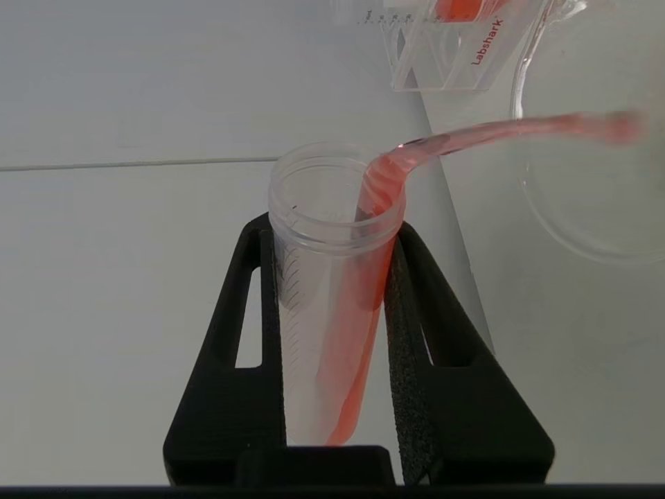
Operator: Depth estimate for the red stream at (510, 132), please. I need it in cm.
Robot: 31.4cm
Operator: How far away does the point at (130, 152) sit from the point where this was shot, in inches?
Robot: 15.7in
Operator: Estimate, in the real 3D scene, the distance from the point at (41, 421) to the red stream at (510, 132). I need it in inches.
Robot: 15.4in
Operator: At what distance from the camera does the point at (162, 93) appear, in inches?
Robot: 16.8in
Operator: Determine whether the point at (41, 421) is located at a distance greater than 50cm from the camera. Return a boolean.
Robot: false
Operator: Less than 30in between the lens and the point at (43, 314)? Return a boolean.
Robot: true
